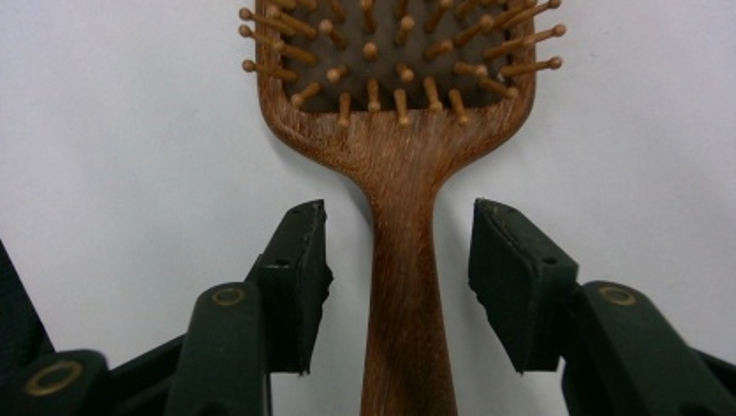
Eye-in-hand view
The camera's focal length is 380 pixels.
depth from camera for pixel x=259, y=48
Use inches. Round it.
Approximately 4 in.

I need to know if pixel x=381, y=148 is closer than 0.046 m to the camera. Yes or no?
No.

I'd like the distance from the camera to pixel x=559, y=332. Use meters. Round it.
Approximately 0.07 m.

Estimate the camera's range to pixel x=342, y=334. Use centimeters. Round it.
Approximately 12 cm.

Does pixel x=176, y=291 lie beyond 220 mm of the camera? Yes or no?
No.

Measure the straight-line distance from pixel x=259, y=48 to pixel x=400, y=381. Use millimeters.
Approximately 87 mm.

